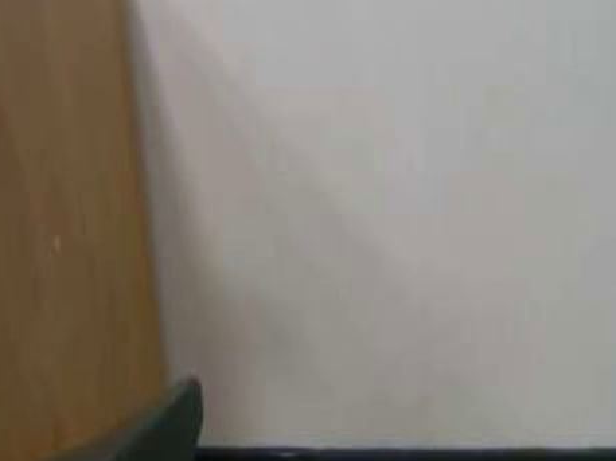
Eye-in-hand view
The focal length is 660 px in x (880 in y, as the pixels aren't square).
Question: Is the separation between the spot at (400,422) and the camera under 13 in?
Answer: no

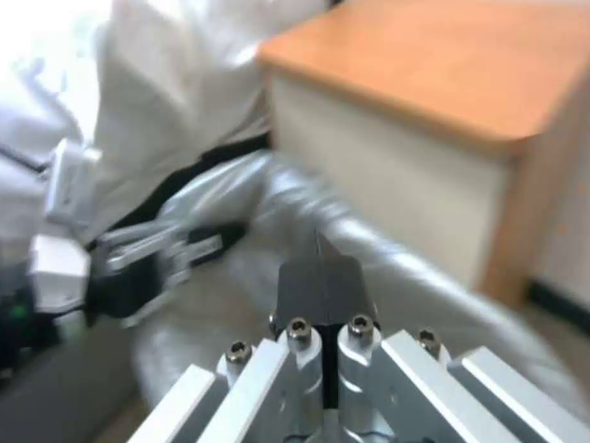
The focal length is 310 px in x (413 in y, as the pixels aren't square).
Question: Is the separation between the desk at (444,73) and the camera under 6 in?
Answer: no

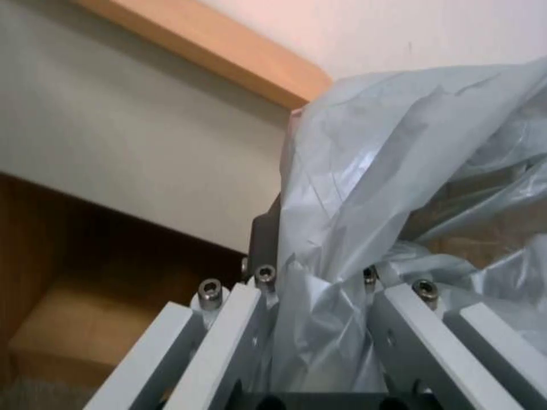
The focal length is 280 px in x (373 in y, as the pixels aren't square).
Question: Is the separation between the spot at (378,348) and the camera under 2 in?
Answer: no

